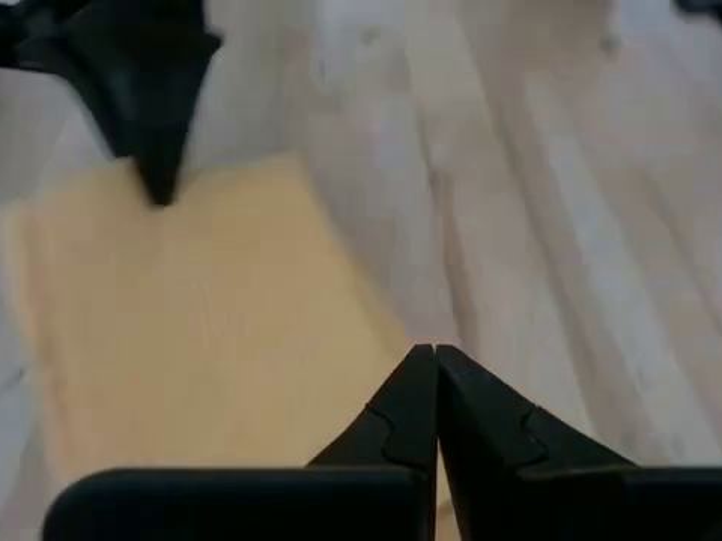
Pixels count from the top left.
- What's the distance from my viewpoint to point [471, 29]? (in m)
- Its depth is about 0.36m.
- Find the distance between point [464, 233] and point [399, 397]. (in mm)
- About 185mm, straight-line.
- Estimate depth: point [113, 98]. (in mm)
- Maybe 212mm.
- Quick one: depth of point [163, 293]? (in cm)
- The camera is 20cm from point [163, 293].
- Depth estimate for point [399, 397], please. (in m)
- Looks like 0.08m.
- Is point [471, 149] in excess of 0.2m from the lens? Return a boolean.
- True
